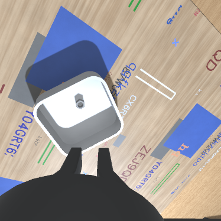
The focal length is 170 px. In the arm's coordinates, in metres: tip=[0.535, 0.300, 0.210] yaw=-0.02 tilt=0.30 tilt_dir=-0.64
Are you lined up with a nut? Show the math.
Nut: at (81, 106)
Where the gripper would land: (72, 88)
Offset right in the picture ≈ 0.017 m
Offset up in the picture ≈ -0.047 m
Picture right, in the arm's axes = (cos(yaw), sin(yaw)) = (cos(-0.02), sin(-0.02)) = (1.000, -0.020)
Picture up, in the arm's axes = (-sin(yaw), cos(yaw)) = (0.020, 1.000)
Move = offset right · picture right + offset up · picture up = 0.017 · (1.000, -0.020) + (-0.047) · (0.020, 1.000) = (0.016, -0.047) m
New position = tip + move = (0.535, 0.300) + (0.016, -0.047) = (0.551, 0.253) m
Length of the move = √(0.016² + (-0.047)²) = 0.050 m
Lined up (within 0.02 m)? 0.050 ≥ 0.02, so no
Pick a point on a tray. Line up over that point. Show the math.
Tray: at (75, 120)
Where the gripper would land: (72, 88)
Offset right in the picture ≈ 0.004 m
Offset up in the picture ≈ -0.078 m
Picture right, in the arm's axes = (cos(yaw), sin(yaw)) = (cos(-0.02), sin(-0.02)) = (1.000, -0.020)
Picture up, in the arm's axes = (-sin(yaw), cos(yaw)) = (0.020, 1.000)
Move = offset right · picture right + offset up · picture up = 0.004 · (1.000, -0.020) + (-0.078) · (0.020, 1.000) = (0.002, -0.078) m
New position = tip + move = (0.535, 0.300) + (0.002, -0.078) = (0.537, 0.222) m
Length of the move = √(0.002² + (-0.078)²) = 0.078 m
Already lined up (within 0.02 m)? 0.078 ≥ 0.02, so no
